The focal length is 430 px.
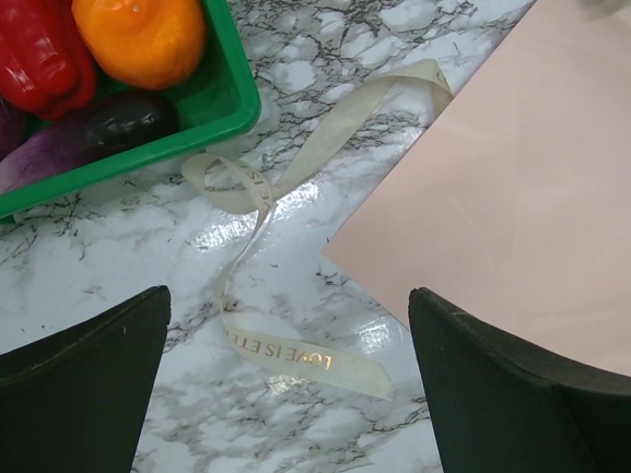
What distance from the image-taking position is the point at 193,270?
0.32m

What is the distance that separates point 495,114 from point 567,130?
0.05 m

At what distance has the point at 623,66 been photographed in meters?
0.31

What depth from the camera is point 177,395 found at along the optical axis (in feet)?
1.04

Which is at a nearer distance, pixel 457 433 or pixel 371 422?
pixel 457 433

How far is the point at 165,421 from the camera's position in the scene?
319 mm

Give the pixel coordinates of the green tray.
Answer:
(228, 107)

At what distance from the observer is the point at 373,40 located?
31.2 cm

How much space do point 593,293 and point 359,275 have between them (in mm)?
174

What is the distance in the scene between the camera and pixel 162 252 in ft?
1.03

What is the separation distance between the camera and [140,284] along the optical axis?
315 mm

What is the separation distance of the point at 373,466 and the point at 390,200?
202 mm

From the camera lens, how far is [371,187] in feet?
1.03

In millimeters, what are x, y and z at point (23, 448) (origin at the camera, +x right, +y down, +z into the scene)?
(-51, 37, 71)

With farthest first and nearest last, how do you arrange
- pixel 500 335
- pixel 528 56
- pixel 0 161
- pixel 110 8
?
pixel 528 56, pixel 0 161, pixel 110 8, pixel 500 335

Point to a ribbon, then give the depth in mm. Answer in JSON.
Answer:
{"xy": [291, 357], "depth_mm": 314}

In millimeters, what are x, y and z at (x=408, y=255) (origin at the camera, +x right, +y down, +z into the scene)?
(68, 14, 316)

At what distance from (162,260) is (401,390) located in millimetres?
204

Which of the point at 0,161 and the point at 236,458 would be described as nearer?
the point at 0,161
